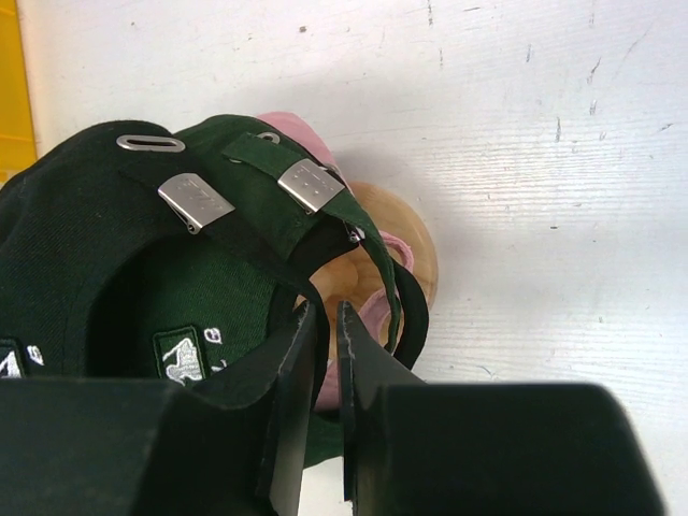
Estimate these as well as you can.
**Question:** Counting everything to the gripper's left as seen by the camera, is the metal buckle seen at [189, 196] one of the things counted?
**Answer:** yes

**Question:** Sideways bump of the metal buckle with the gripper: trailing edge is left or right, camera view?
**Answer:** right

